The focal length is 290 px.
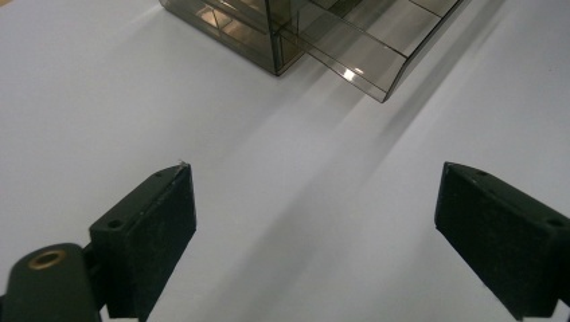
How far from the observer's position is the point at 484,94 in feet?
0.622

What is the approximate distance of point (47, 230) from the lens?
6.55 inches

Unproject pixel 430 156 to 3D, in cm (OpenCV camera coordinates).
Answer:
(8.6, -0.3, 17.2)

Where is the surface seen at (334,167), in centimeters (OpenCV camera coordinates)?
(2.9, 0.3, 17.3)

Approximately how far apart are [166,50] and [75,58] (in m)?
0.073

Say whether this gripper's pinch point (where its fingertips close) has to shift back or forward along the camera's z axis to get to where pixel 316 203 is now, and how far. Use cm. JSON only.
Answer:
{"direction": "forward", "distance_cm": 5.0}

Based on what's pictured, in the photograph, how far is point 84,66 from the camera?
22.5 centimetres

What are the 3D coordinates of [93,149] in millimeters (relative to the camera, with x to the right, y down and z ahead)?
(-126, -8, 189)

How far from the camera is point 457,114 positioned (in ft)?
0.603

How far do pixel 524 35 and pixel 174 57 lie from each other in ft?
0.854

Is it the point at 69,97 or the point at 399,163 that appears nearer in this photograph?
the point at 399,163

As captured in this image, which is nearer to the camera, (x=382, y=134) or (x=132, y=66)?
(x=382, y=134)

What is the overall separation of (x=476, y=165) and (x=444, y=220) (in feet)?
0.317

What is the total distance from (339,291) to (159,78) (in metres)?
0.187

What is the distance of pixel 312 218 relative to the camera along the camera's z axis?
16.0 cm

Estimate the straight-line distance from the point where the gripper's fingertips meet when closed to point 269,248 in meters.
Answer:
0.059

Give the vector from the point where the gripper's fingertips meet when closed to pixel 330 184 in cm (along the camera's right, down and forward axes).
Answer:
(1.6, 0.6, 5.5)

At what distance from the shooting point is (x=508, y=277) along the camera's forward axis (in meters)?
0.071

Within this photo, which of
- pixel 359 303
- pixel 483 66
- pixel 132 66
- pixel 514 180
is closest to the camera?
pixel 359 303

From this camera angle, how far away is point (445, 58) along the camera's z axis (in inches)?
8.09

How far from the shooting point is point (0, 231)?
0.551ft

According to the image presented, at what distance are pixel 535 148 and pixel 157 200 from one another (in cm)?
20.4

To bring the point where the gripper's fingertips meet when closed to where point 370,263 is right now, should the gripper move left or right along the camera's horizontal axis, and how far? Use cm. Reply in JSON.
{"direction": "right", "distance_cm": 3.4}

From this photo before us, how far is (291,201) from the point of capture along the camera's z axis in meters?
0.165

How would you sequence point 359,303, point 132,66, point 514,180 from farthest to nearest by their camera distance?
point 132,66 → point 514,180 → point 359,303

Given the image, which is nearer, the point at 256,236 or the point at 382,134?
the point at 256,236

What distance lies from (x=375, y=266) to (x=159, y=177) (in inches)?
4.49
